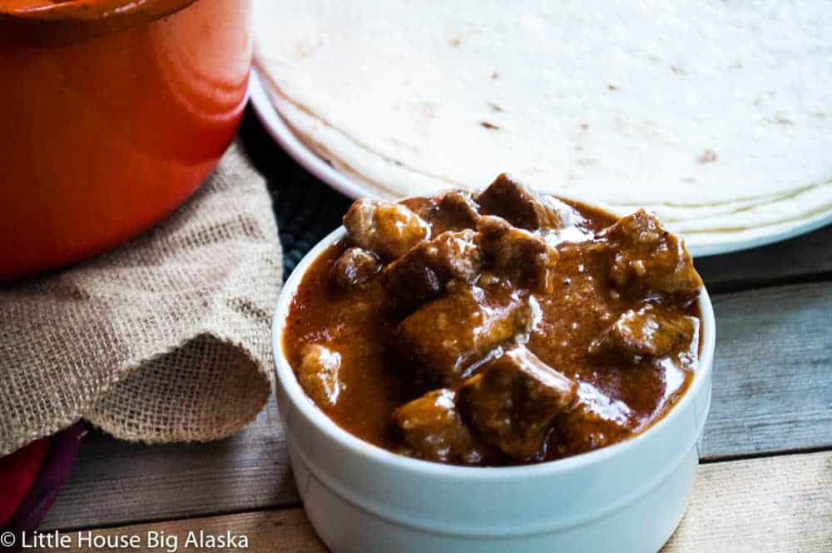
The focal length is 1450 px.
Operator: Work out how far the beef stew in bowl at column 495, row 325 is from the camera's viewpoint. Don't use digits.
Robot: fifteen inches
Operator: Which would measure longer end to end, the beef stew in bowl at column 495, row 325 or the cubed beef chunk at column 463, row 330?
Robot: the beef stew in bowl
Operator: depth of the cubed beef chunk at column 463, row 330
Don't use digits.
Robot: fifteen inches
